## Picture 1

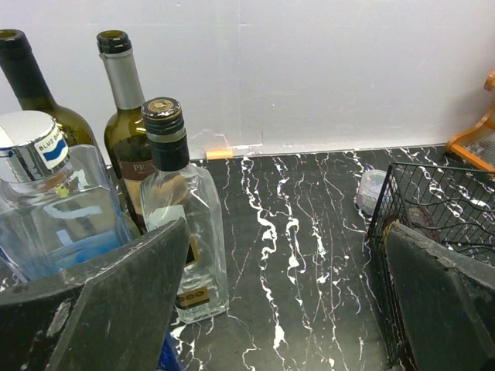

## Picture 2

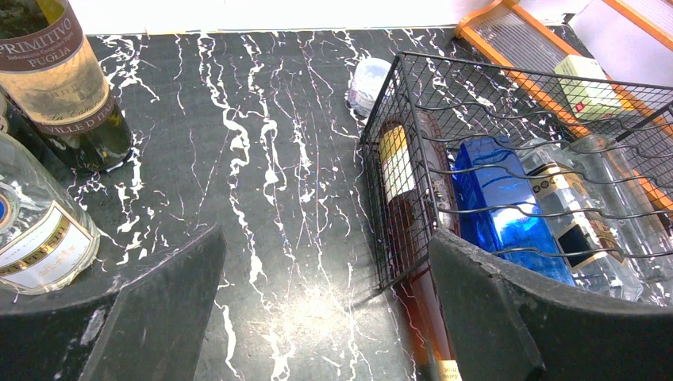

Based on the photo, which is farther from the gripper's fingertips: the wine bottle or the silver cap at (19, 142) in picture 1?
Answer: the wine bottle
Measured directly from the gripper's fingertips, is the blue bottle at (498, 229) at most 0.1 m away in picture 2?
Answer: no
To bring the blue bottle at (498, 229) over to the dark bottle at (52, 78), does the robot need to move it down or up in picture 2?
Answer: up
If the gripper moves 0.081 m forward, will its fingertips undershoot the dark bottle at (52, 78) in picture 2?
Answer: yes
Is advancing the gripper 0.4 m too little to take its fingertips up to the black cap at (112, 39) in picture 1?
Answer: no
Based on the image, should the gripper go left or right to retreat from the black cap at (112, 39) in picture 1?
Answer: right
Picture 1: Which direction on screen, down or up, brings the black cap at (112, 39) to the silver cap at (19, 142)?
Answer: down
